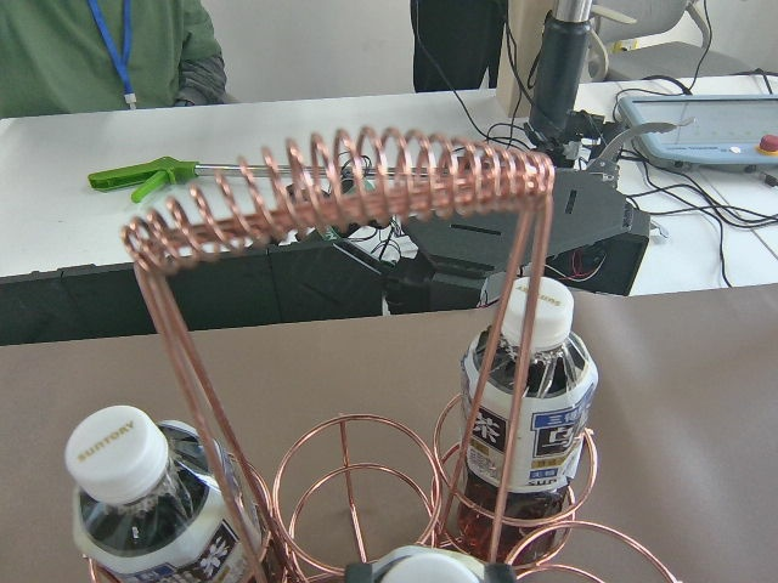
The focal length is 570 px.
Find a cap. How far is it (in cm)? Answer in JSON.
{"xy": [117, 448], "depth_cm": 19.6}
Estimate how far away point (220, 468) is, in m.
0.156
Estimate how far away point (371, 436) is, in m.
0.445
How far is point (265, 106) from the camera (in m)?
1.078
